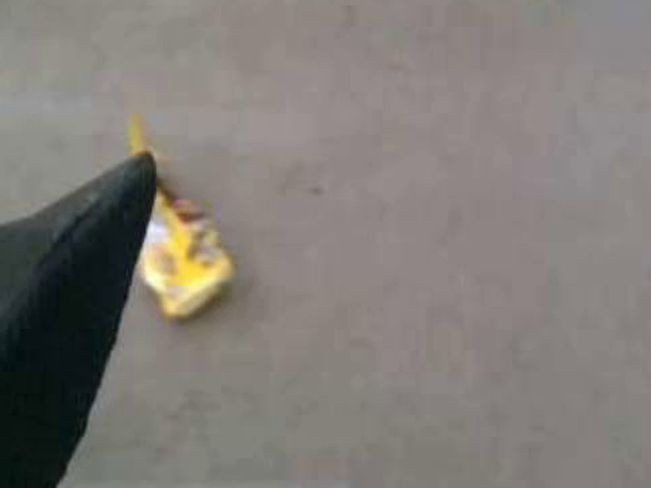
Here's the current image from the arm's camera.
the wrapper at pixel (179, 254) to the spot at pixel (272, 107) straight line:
25.2 centimetres
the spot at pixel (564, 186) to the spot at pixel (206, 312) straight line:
39.8 centimetres
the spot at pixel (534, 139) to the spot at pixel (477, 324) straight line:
25.5 centimetres
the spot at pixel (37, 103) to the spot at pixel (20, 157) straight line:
9.1 centimetres
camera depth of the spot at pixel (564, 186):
71.9 centimetres
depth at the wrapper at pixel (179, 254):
63.2 centimetres
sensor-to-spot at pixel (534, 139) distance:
77.6 centimetres
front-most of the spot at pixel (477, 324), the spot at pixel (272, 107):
the spot at pixel (477, 324)
